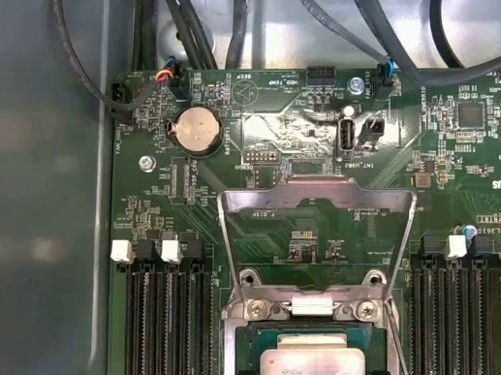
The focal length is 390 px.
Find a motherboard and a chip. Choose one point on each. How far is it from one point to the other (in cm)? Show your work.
Motherboard: pixel (498, 154), depth ~ 17.1 cm
Chip: pixel (470, 111), depth ~ 17.2 cm
Difference in the image plane ~ 2.3 cm
Depth difference = 17.2 - 17.1 = 0.1 cm
Total distance = sqrt(difference in the image plane**2 + depth difference**2) = sqrt(2.3**2 + 0.1**2) = 2.3 cm
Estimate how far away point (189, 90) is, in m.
0.176
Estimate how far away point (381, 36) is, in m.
0.137
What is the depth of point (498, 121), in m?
0.172
